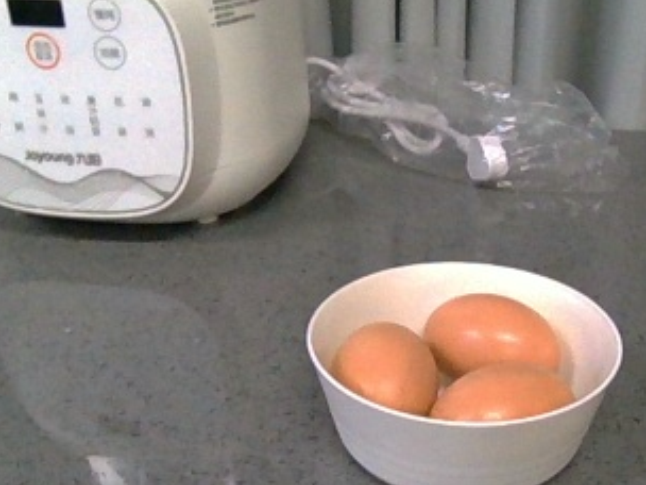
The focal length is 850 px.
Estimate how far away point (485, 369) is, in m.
0.313
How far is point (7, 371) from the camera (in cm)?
38.7
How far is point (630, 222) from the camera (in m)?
0.545
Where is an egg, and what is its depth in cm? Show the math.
Location: (383, 360)
Edges: (346, 342), (437, 388)
Size in pixels = √((437 - 346)² + (388 - 342)²) = 102 px
Physical size ≈ 3.9 cm
Distance = focal length · physical size / size in pixels = 850 · 3.9 / 102 = 32.5 cm
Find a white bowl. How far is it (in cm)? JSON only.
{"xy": [426, 456], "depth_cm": 29.1}
